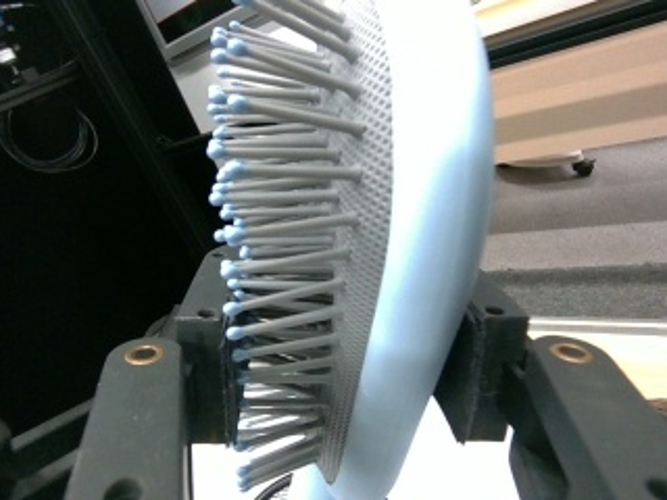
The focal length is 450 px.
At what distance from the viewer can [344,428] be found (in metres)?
0.09

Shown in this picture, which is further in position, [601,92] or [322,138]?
[601,92]

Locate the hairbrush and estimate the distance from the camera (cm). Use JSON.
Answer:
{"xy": [374, 209], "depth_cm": 7.5}

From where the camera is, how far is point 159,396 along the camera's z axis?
0.06 m

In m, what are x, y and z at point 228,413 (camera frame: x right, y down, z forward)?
(-0.020, 0.031, 0.083)

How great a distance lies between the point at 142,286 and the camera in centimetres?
149.5

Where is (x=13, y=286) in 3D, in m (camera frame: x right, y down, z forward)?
(-0.889, 0.102, 1.176)

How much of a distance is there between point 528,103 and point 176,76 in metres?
1.10

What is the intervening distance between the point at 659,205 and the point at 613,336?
127.5 centimetres

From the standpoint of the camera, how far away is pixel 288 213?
8.4cm

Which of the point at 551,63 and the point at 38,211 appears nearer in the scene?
the point at 551,63

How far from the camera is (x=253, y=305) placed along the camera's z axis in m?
0.08

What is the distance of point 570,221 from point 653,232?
0.22 meters

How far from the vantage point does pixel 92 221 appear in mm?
1355

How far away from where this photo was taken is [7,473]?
0.188 ft

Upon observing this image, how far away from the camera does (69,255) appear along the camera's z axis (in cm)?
130.2

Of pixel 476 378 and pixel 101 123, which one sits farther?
pixel 101 123
